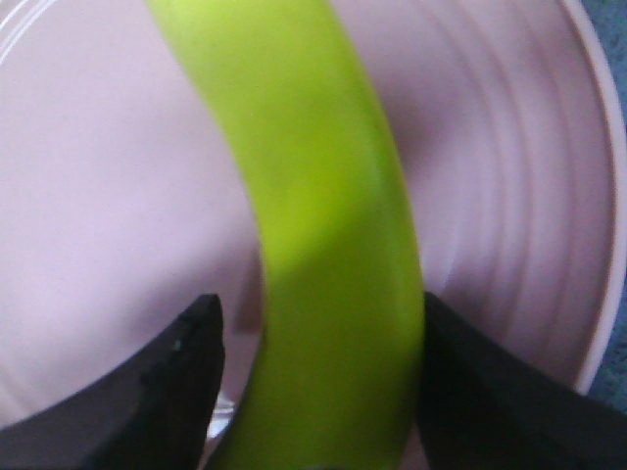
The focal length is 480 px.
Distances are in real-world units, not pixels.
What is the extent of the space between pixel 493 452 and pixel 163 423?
48 millimetres

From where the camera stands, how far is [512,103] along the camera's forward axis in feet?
0.397

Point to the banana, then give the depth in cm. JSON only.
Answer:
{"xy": [323, 246], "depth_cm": 9.4}

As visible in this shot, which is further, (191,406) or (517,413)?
(191,406)

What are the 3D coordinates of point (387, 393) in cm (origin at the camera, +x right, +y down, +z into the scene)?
(1.4, 3.5, 9.5)

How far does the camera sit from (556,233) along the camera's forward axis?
0.384ft

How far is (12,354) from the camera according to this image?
0.443 ft

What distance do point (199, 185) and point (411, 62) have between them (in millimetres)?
66

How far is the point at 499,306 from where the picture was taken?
0.123 meters

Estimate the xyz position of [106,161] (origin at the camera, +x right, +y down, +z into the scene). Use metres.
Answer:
(-0.059, -0.015, 0.138)

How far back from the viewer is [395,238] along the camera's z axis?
3.66 inches

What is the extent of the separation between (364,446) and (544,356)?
2.06 inches

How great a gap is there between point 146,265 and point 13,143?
0.178ft

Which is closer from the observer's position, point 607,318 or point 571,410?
point 571,410

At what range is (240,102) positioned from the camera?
0.099 metres

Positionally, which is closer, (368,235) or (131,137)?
(368,235)

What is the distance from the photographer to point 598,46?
11.3 cm

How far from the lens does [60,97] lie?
141 mm
